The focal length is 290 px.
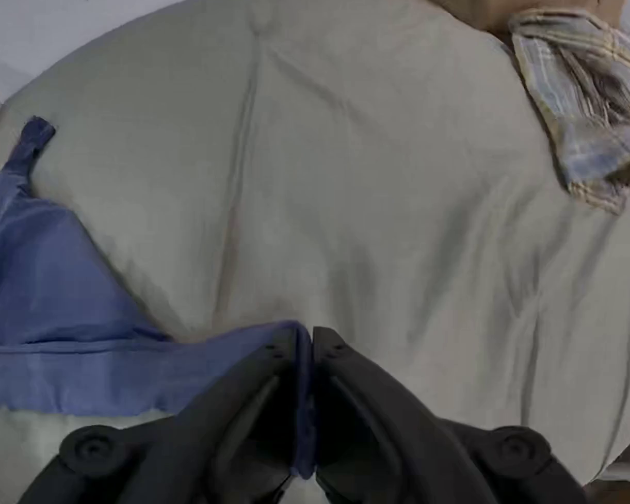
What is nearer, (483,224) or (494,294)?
(494,294)

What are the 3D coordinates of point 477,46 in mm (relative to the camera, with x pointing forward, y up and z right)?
(335, 310, 261)

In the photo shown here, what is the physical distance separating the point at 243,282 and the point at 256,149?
0.134m

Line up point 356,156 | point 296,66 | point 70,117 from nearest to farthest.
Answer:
point 356,156
point 296,66
point 70,117

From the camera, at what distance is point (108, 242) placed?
0.238 metres

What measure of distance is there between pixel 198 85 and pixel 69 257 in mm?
273

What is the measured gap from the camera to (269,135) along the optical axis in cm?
27.4

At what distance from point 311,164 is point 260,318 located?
0.140m

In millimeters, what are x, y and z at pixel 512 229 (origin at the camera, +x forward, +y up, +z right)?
(210, 14, 166)

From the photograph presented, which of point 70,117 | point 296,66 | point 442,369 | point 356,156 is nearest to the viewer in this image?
point 442,369

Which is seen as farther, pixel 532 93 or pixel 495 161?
pixel 532 93

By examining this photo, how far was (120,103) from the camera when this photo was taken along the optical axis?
0.345 meters

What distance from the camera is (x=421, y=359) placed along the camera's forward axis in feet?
0.585

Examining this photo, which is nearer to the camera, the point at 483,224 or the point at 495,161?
the point at 483,224

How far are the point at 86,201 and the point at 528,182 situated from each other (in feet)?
1.531

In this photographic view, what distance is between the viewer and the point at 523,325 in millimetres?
177

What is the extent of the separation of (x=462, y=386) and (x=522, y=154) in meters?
0.230

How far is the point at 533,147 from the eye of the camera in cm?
24.4

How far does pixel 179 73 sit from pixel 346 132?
0.297 metres

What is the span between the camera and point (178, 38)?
432mm

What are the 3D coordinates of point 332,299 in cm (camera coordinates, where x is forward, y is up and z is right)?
(20.2, -3.3, 1.2)

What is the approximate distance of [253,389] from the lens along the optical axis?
7.5 centimetres

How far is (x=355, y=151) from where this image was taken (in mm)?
257
